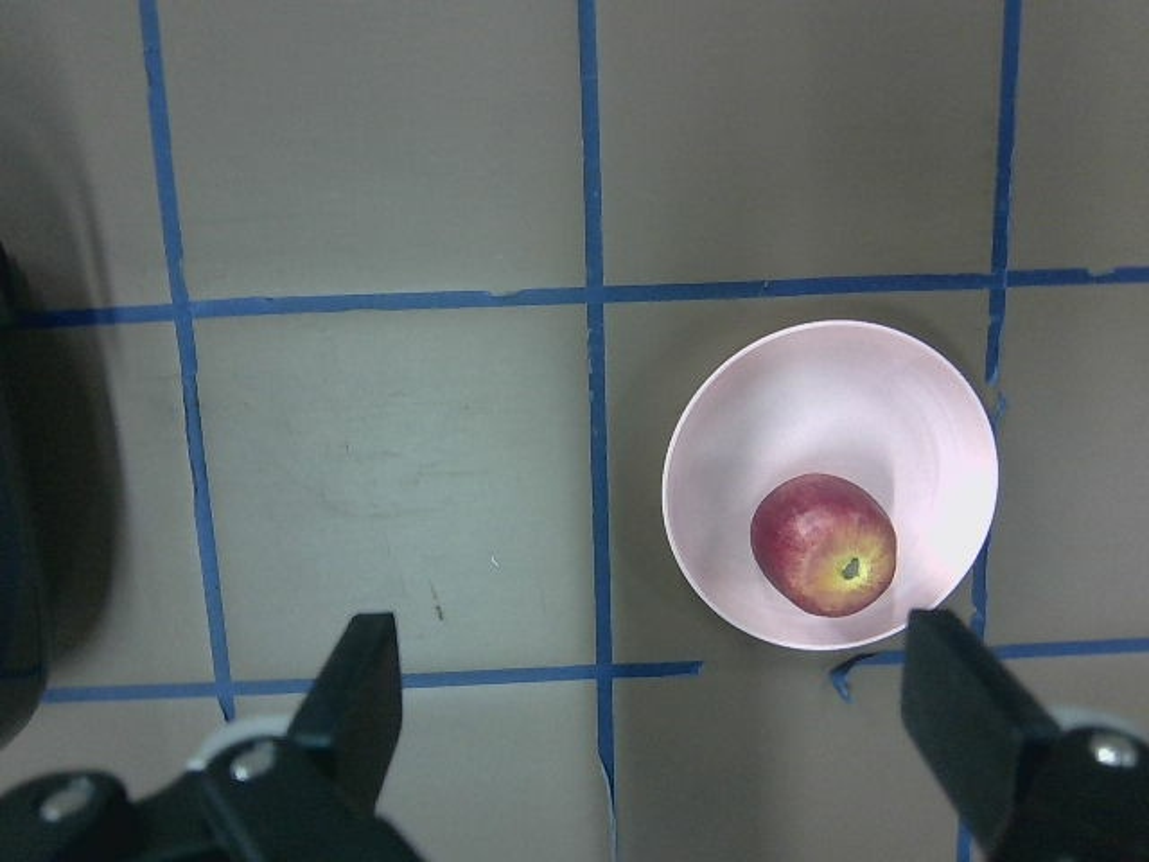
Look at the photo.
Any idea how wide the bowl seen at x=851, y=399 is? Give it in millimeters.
Around 197 millimeters, I'd say.
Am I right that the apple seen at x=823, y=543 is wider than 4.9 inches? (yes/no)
no
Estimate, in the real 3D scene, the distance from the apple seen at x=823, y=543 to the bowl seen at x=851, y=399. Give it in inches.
Somewhere around 4.0 inches.
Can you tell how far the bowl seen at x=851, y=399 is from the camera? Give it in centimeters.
50.2 centimeters from the camera.
